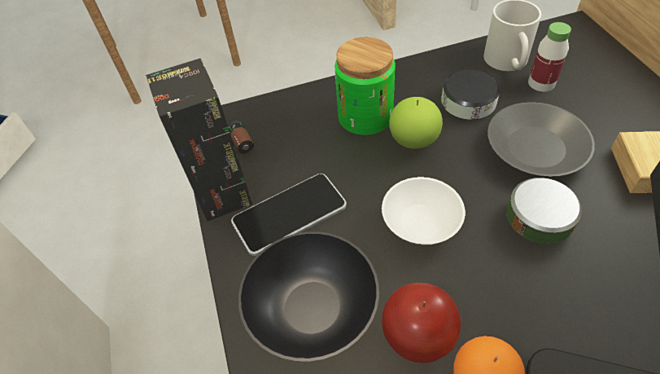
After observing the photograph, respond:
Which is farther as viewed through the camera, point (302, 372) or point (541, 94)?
point (541, 94)

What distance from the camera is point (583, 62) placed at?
2.744ft

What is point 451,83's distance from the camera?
2.538ft

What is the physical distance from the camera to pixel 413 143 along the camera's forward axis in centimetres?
70.6

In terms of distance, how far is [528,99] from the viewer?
2.591 ft

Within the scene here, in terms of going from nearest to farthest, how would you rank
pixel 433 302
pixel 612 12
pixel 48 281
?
1. pixel 433 302
2. pixel 612 12
3. pixel 48 281

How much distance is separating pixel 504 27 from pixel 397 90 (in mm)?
190

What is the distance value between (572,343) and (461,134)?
332mm

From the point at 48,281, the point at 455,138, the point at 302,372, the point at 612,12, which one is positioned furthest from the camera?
the point at 48,281

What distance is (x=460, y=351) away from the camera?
50.8 cm

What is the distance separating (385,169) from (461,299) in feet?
0.720

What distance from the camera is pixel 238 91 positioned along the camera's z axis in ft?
5.807

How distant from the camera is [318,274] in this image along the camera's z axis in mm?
618

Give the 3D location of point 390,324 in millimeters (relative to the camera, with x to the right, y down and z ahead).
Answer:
(62, 142, 515)

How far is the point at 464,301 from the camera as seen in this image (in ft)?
1.929

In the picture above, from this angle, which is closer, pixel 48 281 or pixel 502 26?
pixel 502 26

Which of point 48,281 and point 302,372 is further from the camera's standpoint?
point 48,281

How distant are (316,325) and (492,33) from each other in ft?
1.784

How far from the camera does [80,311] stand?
1.110 meters

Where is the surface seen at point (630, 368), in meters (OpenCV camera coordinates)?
(0.313, 0.189, 0.519)

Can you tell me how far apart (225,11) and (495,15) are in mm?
1130

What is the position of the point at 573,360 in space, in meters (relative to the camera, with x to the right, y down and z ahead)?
(0.258, 0.184, 0.528)
